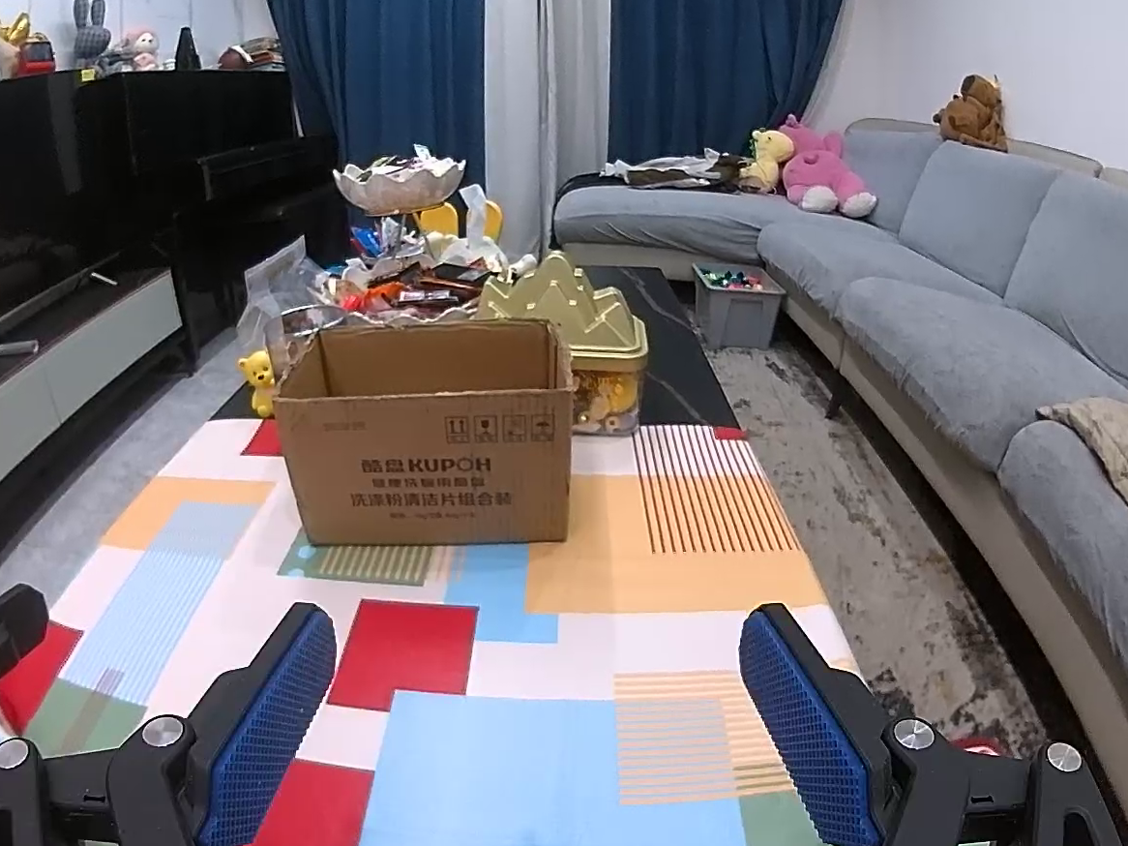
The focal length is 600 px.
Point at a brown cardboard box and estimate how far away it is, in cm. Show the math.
Pixel: (413, 432)
Edges: (280, 437), (570, 430)
Size in pixels = √((570 − 280)² + (437 − 430)²) = 290 px
Real size ≈ 22.8 cm
Depth = focal length × real size / size in pixels = 600 × 22.8 / 290 = 47.2 cm
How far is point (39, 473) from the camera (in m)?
1.19
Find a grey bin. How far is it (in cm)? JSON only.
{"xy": [735, 317], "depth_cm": 184.0}
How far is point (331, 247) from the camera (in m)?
2.58
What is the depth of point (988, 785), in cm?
6.1
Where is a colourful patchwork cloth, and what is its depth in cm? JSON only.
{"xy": [537, 812], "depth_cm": 30.2}
